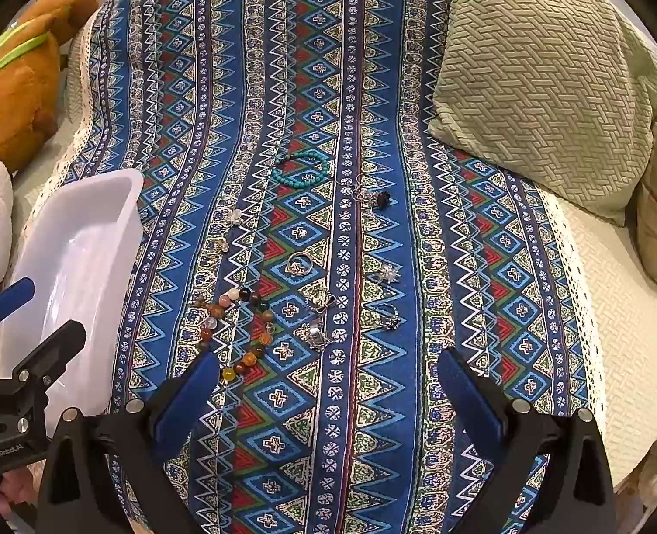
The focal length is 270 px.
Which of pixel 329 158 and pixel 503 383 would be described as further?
pixel 329 158

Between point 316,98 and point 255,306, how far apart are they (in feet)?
0.919

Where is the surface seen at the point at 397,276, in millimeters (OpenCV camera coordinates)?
(60, 8, 227)

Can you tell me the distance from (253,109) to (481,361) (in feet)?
1.298

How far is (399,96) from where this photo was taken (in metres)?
0.306

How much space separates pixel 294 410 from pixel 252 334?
7.0 cm

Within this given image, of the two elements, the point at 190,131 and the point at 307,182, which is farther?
the point at 190,131

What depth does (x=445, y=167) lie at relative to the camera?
285 millimetres

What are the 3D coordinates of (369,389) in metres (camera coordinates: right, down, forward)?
(0.031, 0.091, 0.185)

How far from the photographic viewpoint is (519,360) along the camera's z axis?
18.1 centimetres

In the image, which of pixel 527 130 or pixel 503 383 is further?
pixel 527 130

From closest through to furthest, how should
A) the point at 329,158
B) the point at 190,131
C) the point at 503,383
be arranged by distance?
1. the point at 503,383
2. the point at 329,158
3. the point at 190,131

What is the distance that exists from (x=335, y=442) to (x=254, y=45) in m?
0.450

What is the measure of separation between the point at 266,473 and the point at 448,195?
31.3cm

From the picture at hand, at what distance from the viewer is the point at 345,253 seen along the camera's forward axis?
241 millimetres

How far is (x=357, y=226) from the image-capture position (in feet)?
0.827

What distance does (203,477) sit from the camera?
0.149 metres

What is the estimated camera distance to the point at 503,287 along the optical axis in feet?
0.703

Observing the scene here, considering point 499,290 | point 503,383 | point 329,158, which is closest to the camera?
point 503,383

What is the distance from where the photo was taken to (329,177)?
0.284 meters

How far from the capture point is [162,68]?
27.2cm

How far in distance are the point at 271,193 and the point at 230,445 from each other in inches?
9.58

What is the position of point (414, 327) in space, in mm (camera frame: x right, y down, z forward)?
(70, 49, 206)
